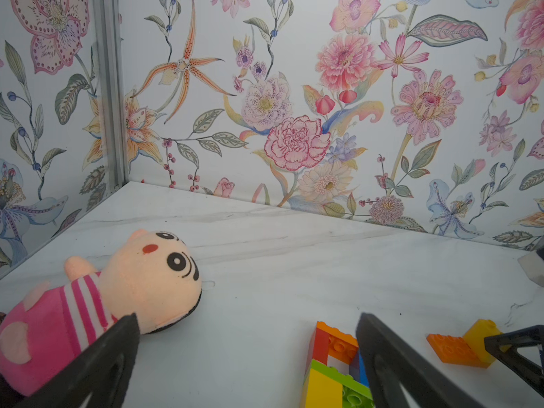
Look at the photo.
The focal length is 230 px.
Identify whichever of point (x=505, y=328) and the pink doll at (x=123, y=293) lies farther from the camera.
Point (x=505, y=328)
Give me the depth of point (x=214, y=167). Roughly is fine.
58 centimeters
Which would the camera see as farther away: point (x=314, y=36) or point (x=501, y=81)?
Point (x=501, y=81)
